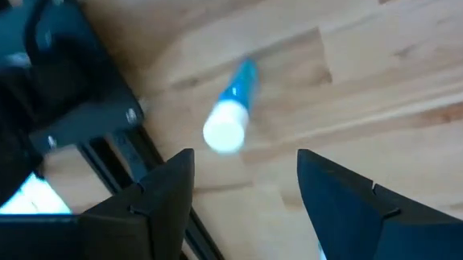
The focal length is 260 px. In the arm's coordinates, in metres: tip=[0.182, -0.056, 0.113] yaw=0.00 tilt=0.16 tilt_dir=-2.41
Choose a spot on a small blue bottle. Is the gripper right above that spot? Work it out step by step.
Small blue bottle: at (230, 115)
Where the gripper would land: (246, 130)
Gap right in the image ≈ -0.008 m
Gap up in the image ≈ 0.006 m
Image right, in the arm's axes = (cos(yaw), sin(yaw)) = (cos(0.00), sin(0.00)) = (1.000, 0.000)
Image up, in the arm's axes = (-sin(yaw), cos(yaw)) = (0.000, 1.000)
Move = gap right × image right + gap up × image up = -0.008 × (1.000, 0.000) + 0.006 × (0.000, 1.000) = (-0.008, 0.006) m
Goal = tip + move = (0.182, -0.056) + (-0.008, 0.006) = (0.174, -0.050) m
Distance to move = √((-0.008)² + 0.006²) = 0.010 m
Lined up (within 0.02 m)? 0.010 < 0.02, so yes
